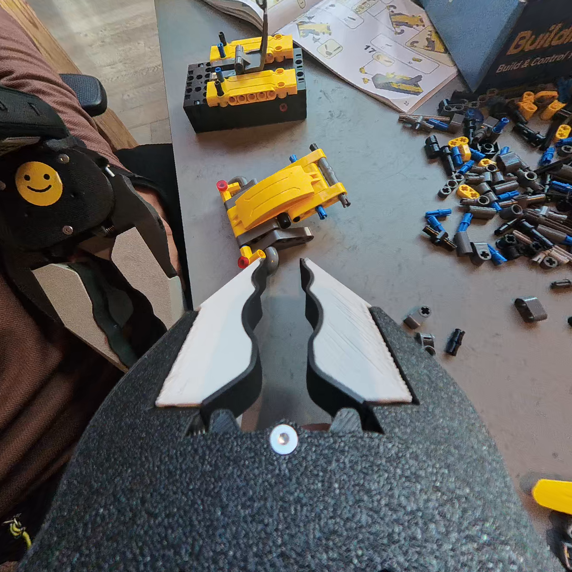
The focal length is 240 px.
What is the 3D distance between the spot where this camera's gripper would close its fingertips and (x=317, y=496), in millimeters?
121

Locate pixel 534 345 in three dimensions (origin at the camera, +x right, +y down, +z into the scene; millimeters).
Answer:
(145, 35, 140)

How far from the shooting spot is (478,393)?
5.32 inches

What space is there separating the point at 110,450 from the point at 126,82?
2.058 meters

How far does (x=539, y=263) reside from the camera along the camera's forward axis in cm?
15.5

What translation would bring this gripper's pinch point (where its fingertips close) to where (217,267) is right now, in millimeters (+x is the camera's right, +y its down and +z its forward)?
(-50, 1, 24)

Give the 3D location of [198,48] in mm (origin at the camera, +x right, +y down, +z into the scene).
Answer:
(-98, -268, 270)

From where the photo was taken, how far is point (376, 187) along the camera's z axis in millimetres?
188

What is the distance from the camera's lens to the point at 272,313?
162 millimetres

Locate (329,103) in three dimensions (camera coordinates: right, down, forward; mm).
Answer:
(41, -169, 223)

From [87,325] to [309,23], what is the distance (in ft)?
1.140

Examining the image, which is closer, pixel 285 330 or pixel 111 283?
pixel 285 330

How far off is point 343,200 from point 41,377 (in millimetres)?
265

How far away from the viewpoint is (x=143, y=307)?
228 mm

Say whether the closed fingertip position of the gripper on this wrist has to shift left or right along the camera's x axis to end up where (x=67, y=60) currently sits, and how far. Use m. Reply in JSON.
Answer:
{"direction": "left", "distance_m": 0.611}

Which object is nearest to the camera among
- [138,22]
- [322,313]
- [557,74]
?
[322,313]

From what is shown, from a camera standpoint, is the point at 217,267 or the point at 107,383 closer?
the point at 217,267

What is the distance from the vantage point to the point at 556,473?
0.120 metres

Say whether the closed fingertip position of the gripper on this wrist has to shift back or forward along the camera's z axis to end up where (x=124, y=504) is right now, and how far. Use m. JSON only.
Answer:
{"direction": "back", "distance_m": 0.110}

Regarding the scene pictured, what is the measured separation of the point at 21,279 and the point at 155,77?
1.851 meters

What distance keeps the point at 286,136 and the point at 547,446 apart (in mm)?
271

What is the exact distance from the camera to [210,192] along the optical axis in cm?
20.1

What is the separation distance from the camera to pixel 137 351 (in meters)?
0.223

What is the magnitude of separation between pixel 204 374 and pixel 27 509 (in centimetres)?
29.5

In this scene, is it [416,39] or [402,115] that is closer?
[402,115]

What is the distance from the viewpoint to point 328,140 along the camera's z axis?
0.208 meters

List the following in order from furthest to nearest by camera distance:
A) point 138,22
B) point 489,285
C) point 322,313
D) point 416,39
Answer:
1. point 138,22
2. point 416,39
3. point 489,285
4. point 322,313
